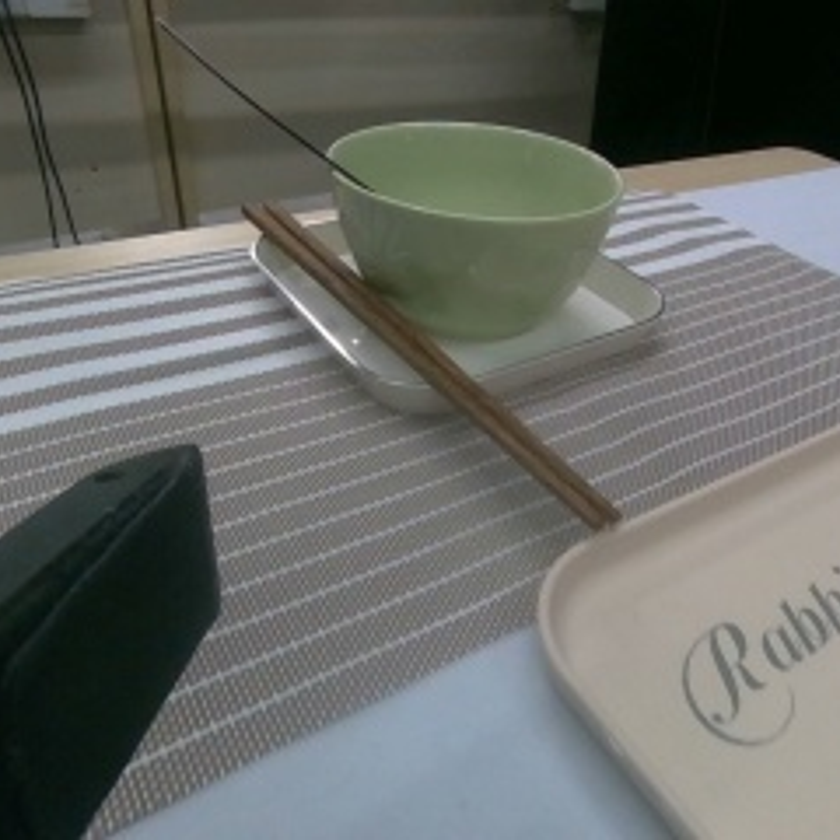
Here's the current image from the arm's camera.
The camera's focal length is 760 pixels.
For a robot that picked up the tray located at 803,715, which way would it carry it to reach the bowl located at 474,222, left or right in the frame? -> Left.
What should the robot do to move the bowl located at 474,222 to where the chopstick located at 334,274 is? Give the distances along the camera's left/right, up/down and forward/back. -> Left 0.062 m, down 0.008 m, forward 0.055 m.
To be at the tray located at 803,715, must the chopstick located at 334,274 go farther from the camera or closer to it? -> Closer.
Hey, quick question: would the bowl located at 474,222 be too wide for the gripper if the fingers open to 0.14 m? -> No.
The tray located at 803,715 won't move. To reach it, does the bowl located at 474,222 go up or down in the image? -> Down.
